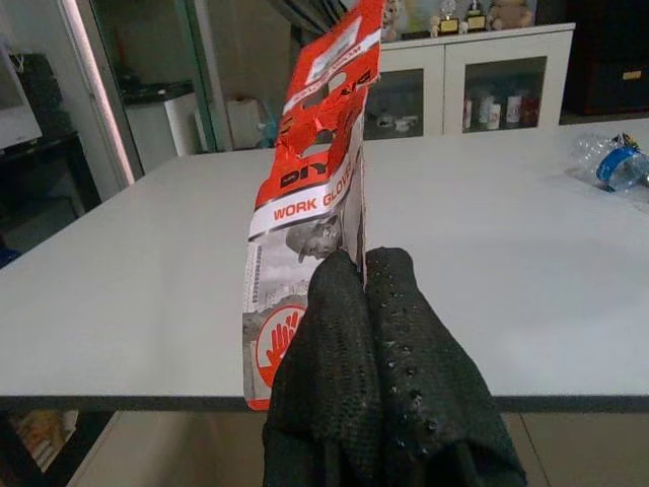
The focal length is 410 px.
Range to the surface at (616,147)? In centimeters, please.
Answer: Looks like 52.4 centimeters.
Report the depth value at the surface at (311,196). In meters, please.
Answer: 0.134 meters from the camera.
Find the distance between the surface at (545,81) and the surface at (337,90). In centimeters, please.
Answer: Around 129.7 centimeters.
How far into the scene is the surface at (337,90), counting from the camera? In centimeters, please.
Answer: Maybe 14.7 centimeters.
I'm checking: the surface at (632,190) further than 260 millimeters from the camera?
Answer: yes
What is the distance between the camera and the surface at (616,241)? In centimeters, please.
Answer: It's roughly 42.5 centimeters from the lens.
